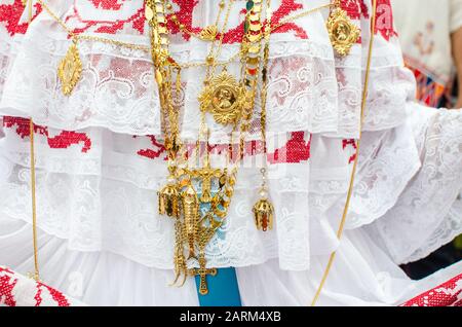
Please check if the teal ribbon's width goes beyond 0.02 metres.
(1) No
(2) Yes
2
Measure longest side of the gold filigree pendant located at 70,70.
(1) 0.107 metres
(2) 0.061 metres
2
Jaw opening for the gold medallion located at 223,99?
(1) 0.050 metres
(2) 0.028 metres
1
width of the gold filigree pendant located at 70,70?
(1) 0.027 metres
(2) 0.086 metres
(3) 0.048 metres
1
narrower than 0.01 metres, the gold cross pendant located at 202,278?
(1) Yes
(2) No
2
